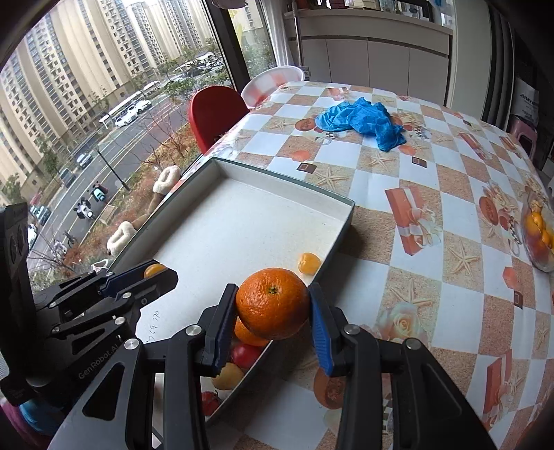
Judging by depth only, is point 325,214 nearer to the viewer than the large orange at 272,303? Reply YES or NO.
NO.

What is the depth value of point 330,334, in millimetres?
The depth is 72 mm.

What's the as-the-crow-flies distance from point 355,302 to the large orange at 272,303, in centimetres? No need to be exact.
11 cm or so.

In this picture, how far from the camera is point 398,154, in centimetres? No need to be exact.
About 26 cm from the camera.

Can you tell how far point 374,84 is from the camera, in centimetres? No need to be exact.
Point 374,84 sits about 108 cm away.

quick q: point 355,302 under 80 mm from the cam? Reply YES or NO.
NO.

